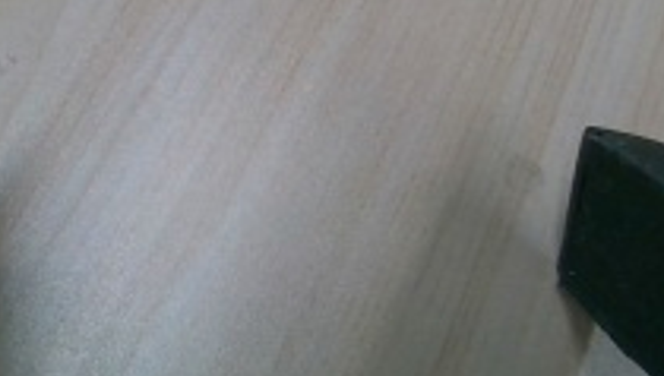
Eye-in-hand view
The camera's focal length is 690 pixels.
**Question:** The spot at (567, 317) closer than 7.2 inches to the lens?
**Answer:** Yes

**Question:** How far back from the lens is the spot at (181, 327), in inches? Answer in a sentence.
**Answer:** Along the camera's viewing axis, the spot at (181, 327) is 3.9 inches out.

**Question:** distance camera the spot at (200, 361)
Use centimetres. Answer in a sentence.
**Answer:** The depth of the spot at (200, 361) is 9.8 centimetres.

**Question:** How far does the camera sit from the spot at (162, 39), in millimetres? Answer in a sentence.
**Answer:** The camera is separated from the spot at (162, 39) by 116 millimetres.

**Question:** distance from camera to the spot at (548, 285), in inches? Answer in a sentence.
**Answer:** Along the camera's viewing axis, the spot at (548, 285) is 4.4 inches out.

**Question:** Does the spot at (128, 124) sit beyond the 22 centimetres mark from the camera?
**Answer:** No

